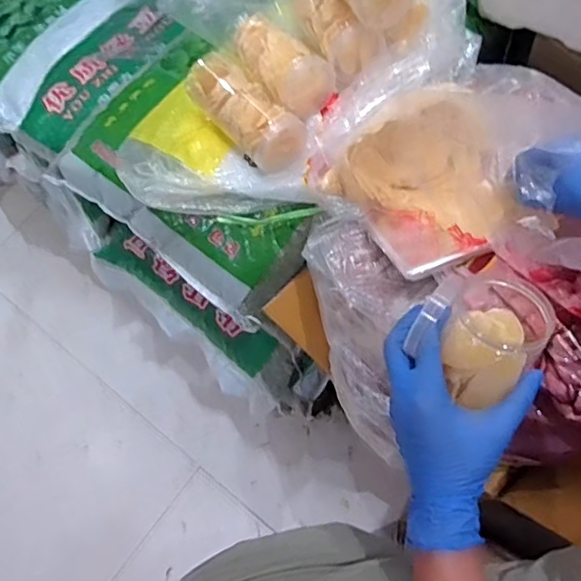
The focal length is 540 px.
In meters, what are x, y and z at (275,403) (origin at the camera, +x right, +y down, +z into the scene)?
(-0.023, 0.190, 0.920)

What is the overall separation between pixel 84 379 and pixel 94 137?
25.61 inches

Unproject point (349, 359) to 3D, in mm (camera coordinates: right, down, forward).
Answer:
(78, 89, 693)

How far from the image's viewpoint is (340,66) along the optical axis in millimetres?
685

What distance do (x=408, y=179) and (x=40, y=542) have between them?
1.015 m

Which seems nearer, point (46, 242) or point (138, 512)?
point (138, 512)

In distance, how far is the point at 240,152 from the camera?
0.676 metres

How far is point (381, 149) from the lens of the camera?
0.634m

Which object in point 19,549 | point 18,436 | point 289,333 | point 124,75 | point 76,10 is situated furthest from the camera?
point 18,436

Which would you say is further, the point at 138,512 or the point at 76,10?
the point at 138,512

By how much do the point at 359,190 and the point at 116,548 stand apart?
89.2cm

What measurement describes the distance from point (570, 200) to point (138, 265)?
673 mm

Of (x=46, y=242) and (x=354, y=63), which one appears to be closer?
(x=354, y=63)

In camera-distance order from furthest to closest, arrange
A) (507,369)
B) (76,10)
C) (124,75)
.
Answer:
(76,10)
(124,75)
(507,369)

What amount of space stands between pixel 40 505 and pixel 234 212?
82.9cm

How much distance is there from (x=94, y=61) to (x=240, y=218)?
468 mm

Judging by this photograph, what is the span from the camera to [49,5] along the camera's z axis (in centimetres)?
100.2

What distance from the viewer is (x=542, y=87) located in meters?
0.667

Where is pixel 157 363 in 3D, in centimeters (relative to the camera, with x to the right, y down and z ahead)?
(-29.8, 16.4, 125.0)

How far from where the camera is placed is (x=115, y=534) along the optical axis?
3.664ft

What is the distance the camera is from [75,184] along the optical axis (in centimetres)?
82.5

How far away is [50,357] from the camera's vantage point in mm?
1290

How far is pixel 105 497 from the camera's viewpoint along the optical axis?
1155mm
